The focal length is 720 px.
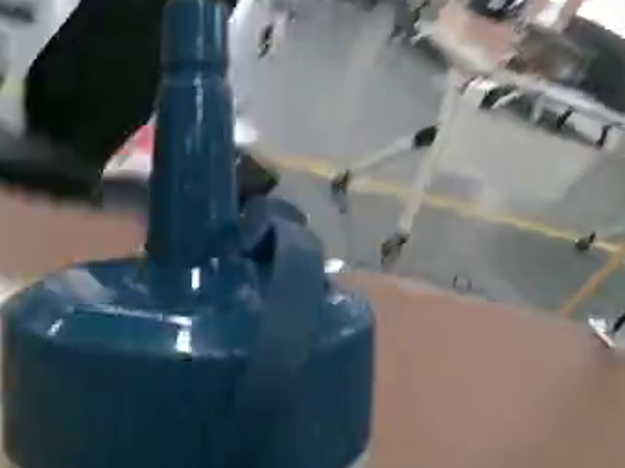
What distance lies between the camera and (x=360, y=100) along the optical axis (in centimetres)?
430.8

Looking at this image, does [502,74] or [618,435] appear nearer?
[618,435]

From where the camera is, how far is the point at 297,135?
339.4 cm

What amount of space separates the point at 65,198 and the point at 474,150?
6.117ft

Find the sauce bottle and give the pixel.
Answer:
[187, 446]

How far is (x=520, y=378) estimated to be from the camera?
28.88 inches

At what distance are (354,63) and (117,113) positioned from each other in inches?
161.94

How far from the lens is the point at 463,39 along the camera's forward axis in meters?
2.56

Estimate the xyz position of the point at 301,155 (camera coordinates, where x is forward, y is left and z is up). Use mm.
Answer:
(3201, 55, 348)

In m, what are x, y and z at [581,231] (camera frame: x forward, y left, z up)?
(3.554, -1.294, 0.011)

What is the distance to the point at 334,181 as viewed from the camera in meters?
3.06

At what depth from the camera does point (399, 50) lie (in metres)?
5.91

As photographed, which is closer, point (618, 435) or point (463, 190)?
point (618, 435)

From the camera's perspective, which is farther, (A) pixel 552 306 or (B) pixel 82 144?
(A) pixel 552 306

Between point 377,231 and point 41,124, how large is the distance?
6.025 feet

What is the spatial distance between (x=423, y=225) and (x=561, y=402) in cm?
234.6

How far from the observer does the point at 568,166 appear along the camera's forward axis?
2.83m

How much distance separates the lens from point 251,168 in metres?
2.19
